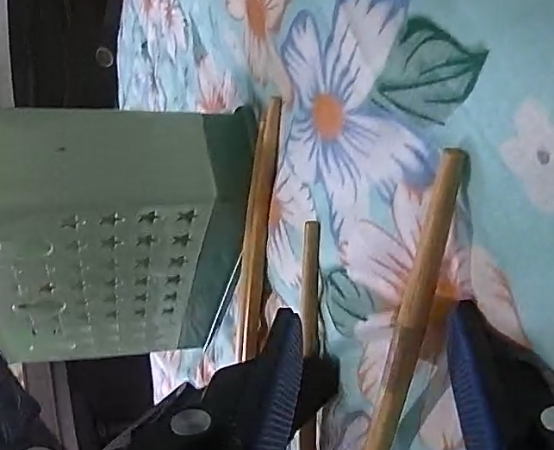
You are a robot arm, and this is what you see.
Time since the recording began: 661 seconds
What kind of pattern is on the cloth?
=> The cloth has a pattern of large flowers and leaves.
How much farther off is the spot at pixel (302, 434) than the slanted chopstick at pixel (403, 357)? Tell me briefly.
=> Around 7 centimeters, I think.
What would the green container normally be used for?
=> Holding things such as utensils
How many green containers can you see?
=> There is one green container.
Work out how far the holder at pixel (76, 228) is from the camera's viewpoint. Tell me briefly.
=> Maybe 21 centimeters.
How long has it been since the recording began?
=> 661 seconds
